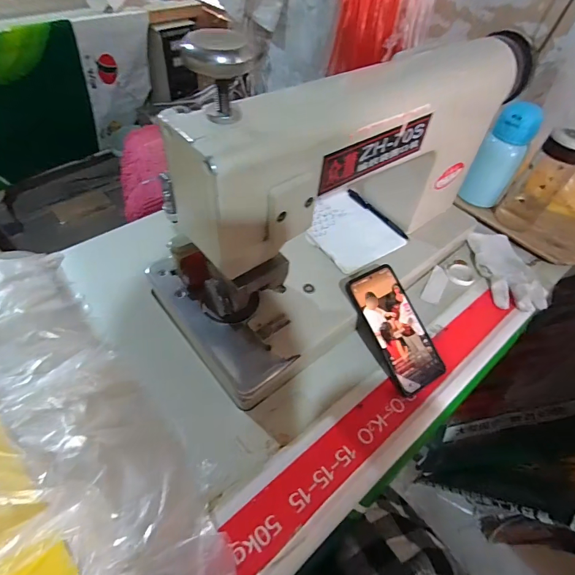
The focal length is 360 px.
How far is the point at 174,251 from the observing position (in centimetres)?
44.4

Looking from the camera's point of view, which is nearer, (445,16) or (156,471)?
(156,471)

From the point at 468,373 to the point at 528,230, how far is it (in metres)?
0.340

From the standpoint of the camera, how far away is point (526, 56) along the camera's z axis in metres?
0.490

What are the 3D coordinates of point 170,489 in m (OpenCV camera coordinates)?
(-0.120, 0.208, 0.374)

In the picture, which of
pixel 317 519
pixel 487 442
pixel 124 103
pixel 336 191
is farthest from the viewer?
pixel 124 103

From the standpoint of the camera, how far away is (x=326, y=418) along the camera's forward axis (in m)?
0.445

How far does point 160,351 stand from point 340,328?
0.787 feet

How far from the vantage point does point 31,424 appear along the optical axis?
37.3 centimetres

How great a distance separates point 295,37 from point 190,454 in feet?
4.741

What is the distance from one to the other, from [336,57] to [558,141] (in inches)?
26.28

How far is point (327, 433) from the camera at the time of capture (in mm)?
433

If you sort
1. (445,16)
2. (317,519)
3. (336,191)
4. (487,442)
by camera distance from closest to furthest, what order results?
(317,519) → (336,191) → (445,16) → (487,442)

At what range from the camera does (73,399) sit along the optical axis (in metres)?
0.402

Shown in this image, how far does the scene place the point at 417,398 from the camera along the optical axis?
46.8cm

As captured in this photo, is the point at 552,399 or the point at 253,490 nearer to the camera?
the point at 253,490

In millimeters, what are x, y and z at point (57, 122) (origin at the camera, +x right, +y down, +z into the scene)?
(-1072, -768, 1698)

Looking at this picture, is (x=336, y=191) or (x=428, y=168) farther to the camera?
(x=336, y=191)

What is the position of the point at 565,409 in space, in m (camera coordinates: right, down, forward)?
(0.688, 0.301, 0.900)

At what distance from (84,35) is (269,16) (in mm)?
662

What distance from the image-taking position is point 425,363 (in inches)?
18.99

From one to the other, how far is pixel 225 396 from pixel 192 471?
91 millimetres

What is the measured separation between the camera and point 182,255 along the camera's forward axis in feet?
1.471
